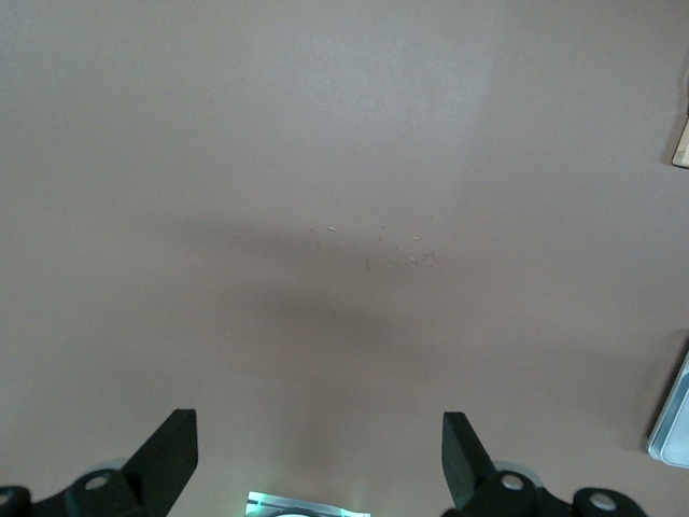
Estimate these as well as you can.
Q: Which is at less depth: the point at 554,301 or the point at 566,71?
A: The point at 566,71 sits closer.
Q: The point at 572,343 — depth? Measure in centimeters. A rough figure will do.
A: It's 58 centimeters away.
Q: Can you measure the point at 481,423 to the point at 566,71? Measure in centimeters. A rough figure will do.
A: Just about 48 centimeters.
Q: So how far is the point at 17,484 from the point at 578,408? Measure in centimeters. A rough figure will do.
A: Around 85 centimeters, point to point.
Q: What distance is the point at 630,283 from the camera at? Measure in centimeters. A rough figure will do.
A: Looks like 55 centimeters.
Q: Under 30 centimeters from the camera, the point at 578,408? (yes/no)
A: no
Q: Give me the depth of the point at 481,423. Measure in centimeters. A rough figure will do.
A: I'd say 61 centimeters.
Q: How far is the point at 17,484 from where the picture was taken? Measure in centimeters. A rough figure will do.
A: I'd say 64 centimeters.
